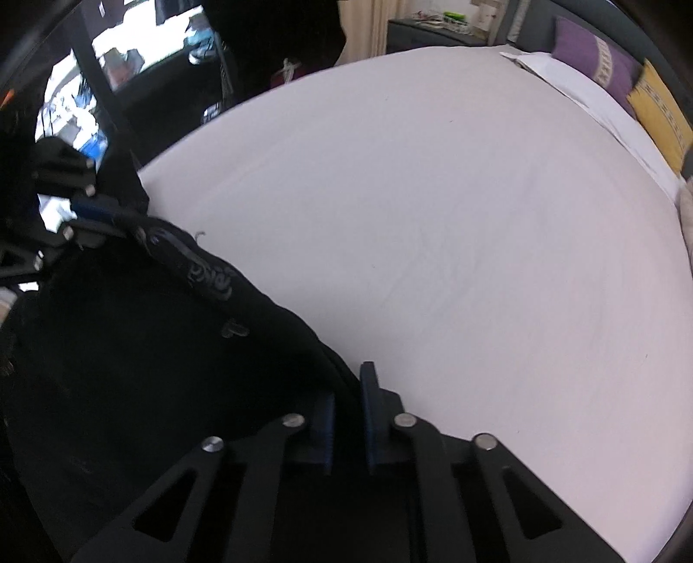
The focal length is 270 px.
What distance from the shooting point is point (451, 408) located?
14.4 cm

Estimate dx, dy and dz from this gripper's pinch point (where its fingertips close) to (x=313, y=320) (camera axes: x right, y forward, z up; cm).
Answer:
(-2.3, 3.5, 2.4)

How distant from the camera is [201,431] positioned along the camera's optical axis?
0.126 m

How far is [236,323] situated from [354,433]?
9.2 cm

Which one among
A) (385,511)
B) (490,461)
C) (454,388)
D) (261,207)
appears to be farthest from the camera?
(261,207)

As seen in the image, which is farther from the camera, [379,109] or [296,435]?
[379,109]

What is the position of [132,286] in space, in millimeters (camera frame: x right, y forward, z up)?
(-165, 154, 10)

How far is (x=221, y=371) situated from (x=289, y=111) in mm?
307

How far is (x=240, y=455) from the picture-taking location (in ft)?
0.201

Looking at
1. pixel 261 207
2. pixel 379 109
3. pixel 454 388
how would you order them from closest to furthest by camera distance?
pixel 454 388
pixel 261 207
pixel 379 109

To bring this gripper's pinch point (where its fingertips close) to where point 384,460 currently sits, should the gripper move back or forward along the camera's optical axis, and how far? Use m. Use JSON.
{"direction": "back", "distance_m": 0.066}

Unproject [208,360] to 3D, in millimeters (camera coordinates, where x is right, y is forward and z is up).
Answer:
(-83, 141, -36)

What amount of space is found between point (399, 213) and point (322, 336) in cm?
11.7

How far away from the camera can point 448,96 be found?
0.297m

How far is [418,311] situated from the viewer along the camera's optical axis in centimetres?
16.8

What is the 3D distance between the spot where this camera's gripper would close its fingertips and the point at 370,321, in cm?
4.3

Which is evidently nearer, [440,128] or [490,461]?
[490,461]

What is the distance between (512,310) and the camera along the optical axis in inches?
6.90

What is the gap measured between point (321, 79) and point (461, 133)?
0.235m

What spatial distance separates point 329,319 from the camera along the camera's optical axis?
164 mm

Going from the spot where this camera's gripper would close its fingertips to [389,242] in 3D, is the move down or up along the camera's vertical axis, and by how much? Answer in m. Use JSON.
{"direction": "up", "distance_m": 0.079}

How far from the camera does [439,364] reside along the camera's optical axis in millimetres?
155

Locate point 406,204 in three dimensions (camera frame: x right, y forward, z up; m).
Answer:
(0.049, 0.208, 0.079)

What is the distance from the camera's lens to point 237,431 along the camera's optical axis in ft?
0.421

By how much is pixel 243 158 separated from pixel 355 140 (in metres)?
0.117

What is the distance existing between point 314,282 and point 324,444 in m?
0.116
